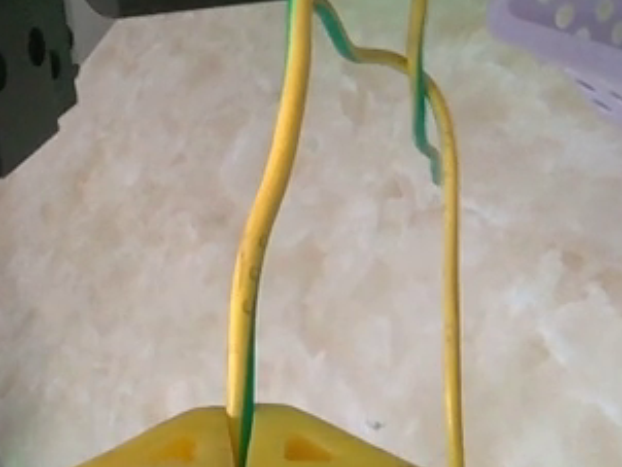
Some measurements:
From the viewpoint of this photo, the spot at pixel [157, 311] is 0.45 metres away.
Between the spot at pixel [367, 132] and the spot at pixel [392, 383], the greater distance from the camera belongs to the spot at pixel [367, 132].
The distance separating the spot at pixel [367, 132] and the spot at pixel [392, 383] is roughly 0.13 metres.
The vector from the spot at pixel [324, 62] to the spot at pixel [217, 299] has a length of 0.15 metres.
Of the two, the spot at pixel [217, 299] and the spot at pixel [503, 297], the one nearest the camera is the spot at pixel [503, 297].
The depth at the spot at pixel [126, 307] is 0.47 metres.
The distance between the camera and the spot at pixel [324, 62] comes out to 0.46 metres.
